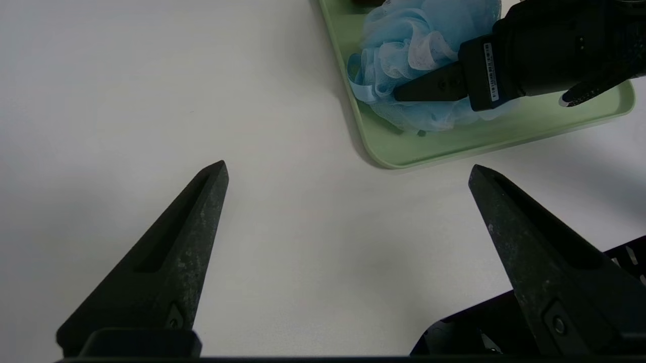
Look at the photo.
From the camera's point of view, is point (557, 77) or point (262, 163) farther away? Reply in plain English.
Of point (262, 163) and point (557, 77), the one farther from the camera is point (262, 163).
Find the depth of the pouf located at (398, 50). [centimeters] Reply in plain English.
From the lens, the pouf located at (398, 50) is about 26.2 centimeters away.
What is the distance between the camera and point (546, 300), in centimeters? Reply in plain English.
The range from the camera to point (546, 300) is 8.2 centimeters.
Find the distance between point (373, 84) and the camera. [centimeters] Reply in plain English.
Point (373, 84) has a depth from the camera of 28.3 centimeters.
